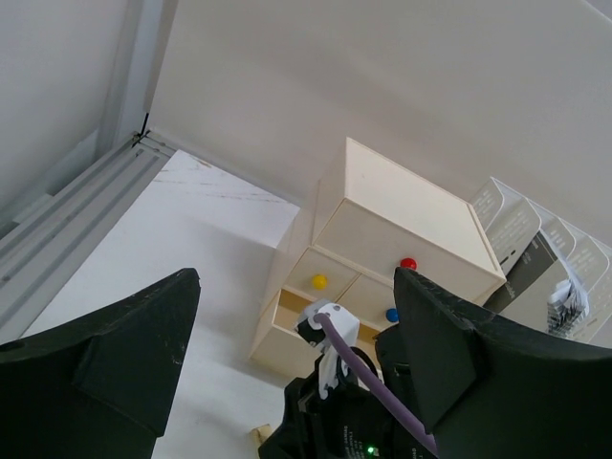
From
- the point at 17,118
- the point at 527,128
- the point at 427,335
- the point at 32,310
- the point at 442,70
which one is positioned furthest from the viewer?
the point at 527,128

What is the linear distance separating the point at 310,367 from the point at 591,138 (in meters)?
0.668

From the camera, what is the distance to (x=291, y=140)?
0.741 metres

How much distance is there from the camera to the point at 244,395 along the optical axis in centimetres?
44.6

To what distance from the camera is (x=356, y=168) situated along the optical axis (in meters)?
0.468

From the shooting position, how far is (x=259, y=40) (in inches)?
25.20

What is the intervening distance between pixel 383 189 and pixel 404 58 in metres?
0.310

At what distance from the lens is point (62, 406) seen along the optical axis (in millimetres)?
68

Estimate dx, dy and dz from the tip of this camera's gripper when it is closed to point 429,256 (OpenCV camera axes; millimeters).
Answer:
(147, 9, 287)

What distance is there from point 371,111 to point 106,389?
2.255 feet

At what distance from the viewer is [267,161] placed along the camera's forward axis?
0.773 m

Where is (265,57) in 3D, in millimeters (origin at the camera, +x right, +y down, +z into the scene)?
(-76, -312, 656)

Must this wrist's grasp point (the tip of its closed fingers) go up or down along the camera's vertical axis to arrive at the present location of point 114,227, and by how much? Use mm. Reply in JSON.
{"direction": "up", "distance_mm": 27}

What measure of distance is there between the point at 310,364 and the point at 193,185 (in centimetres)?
39.2

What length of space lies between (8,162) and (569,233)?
89.6 centimetres

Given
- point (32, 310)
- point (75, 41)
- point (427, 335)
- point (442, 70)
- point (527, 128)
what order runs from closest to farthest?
point (427, 335)
point (32, 310)
point (75, 41)
point (442, 70)
point (527, 128)

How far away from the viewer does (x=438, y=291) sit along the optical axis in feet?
0.367

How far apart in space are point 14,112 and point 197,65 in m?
0.306

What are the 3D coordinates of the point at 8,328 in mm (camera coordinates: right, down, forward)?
(-311, 97, 384)

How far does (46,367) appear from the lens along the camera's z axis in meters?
0.064

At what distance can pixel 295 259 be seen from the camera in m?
0.478

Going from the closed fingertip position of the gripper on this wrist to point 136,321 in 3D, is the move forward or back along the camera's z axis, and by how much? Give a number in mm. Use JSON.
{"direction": "back", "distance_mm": 53}

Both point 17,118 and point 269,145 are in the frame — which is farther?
point 269,145

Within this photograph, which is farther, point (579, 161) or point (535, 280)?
point (579, 161)

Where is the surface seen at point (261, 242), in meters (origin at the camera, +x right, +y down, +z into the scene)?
(-0.083, 0.013, 0.659)

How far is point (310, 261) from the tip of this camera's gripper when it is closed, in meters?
0.308

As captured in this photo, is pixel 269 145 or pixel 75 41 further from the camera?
pixel 269 145
